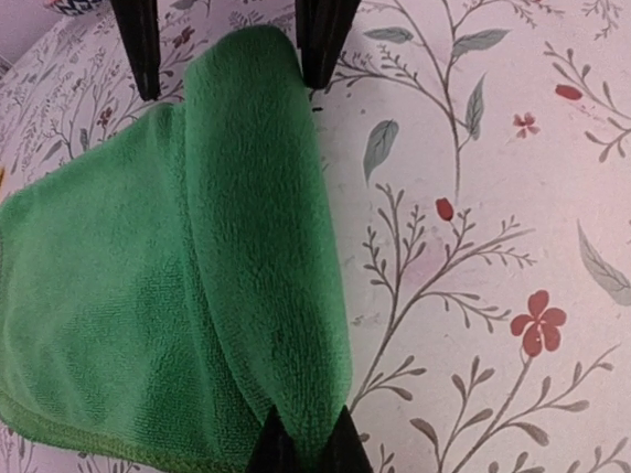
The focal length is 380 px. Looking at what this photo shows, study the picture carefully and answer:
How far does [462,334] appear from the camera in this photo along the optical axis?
105 mm

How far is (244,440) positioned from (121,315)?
75 millimetres

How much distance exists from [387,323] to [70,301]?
14.7 centimetres

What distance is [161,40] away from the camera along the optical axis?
226 mm

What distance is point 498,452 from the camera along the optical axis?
0.293 feet

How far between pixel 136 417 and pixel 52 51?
1.450 feet

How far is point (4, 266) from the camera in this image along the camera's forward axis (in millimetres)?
186

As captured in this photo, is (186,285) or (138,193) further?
(138,193)

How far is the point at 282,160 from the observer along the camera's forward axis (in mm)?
102

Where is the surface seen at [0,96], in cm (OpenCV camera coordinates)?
(-46.1, -20.3, 38.9)

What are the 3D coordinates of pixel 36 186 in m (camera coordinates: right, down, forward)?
(-0.176, -0.031, 0.192)

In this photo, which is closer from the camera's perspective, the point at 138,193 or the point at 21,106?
the point at 138,193

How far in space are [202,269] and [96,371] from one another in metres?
0.09

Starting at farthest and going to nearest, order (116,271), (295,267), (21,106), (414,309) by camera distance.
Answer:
(21,106)
(116,271)
(414,309)
(295,267)

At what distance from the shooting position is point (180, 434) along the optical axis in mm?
110

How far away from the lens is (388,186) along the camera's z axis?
5.08 inches

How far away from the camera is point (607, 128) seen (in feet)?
0.34

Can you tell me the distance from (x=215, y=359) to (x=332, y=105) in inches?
4.25

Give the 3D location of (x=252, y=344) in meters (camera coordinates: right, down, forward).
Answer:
(-0.015, 0.026, 0.087)

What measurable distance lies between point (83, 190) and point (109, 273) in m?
0.06

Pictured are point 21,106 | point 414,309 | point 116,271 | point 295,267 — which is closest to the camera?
point 295,267

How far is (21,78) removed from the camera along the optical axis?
1.192 ft
